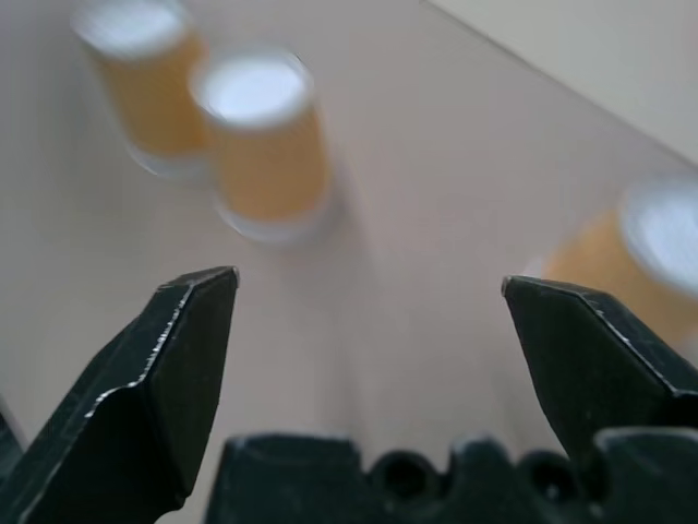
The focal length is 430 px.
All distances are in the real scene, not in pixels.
Point [228, 81] and point [103, 56] are 6.9 centimeters apart.
The estimated depth of point [103, 56] from the camera is 21.2 centimeters.
Measured from the camera, the closer of point [539, 307] and point [228, 81] is point [539, 307].
Compared with point [579, 328], point [133, 47] is farther from the lens by 13.5 centimeters.
